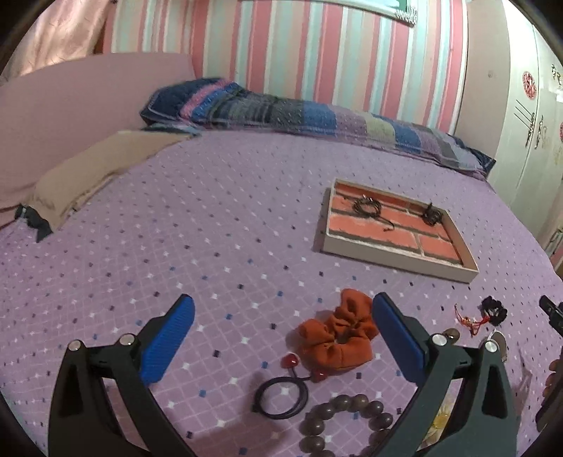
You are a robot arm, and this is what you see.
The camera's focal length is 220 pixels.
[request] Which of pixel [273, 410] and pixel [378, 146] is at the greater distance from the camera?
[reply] pixel [378, 146]
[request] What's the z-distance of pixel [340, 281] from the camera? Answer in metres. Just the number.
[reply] 0.306
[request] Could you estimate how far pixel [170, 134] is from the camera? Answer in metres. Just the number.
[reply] 0.826
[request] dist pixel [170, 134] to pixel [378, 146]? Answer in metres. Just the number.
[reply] 1.004
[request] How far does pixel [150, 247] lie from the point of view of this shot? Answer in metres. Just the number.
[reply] 0.317
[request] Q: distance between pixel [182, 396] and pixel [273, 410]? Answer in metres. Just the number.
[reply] 0.092
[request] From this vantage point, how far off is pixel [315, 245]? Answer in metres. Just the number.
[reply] 0.367
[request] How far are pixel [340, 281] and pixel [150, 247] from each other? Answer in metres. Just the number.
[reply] 0.311
